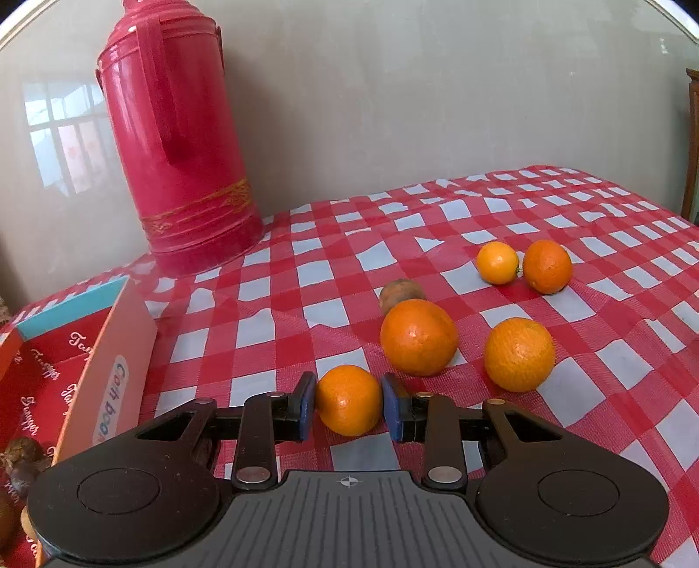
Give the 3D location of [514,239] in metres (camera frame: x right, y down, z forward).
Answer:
(0.156, -0.060, 0.277)

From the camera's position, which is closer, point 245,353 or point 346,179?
point 245,353

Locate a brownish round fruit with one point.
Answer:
[400, 292]

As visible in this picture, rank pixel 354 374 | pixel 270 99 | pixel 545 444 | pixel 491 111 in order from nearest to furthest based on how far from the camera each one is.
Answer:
1. pixel 545 444
2. pixel 354 374
3. pixel 270 99
4. pixel 491 111

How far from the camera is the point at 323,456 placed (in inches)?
5.55

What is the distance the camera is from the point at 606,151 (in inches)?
19.30

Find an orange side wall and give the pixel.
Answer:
(105, 371)

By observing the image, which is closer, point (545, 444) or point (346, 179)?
point (545, 444)

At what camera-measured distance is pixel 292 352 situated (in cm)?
20.5

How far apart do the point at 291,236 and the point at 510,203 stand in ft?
0.859

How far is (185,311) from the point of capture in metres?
0.267

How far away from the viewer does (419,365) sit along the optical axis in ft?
0.513

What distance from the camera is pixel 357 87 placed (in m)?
0.387

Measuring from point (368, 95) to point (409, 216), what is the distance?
207mm

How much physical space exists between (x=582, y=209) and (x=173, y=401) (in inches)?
18.28

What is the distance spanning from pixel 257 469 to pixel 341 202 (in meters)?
0.408

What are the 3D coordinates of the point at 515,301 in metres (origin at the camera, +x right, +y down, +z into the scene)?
(0.115, -0.001, 0.207)

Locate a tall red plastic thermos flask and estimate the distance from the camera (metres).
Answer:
[179,143], 0.254 metres

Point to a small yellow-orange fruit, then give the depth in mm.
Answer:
[497,262], 214 mm

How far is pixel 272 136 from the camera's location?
40.4cm

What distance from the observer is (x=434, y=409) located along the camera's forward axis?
0.094 metres

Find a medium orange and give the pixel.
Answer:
(519, 354)

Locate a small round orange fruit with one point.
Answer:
(348, 400)
